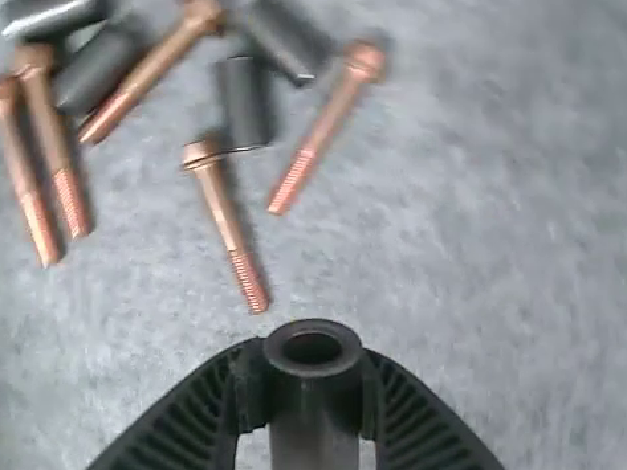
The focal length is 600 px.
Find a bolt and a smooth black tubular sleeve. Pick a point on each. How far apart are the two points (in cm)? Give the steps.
Bolt: at (363, 57), depth ≈ 22.6 cm
Smooth black tubular sleeve: at (60, 8), depth ≈ 22.4 cm
Gap in the image plane ≈ 11.5 cm
Depth gap = 22.6 - 22.4 = 0.2 cm
Distance = sqrt(gap in the image plane^2 + depth gap^2) = sqrt(11.5^2 + 0.2^2) = 11.5 cm
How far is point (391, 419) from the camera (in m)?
0.107
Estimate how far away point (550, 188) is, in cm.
24.9
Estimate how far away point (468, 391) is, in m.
0.266
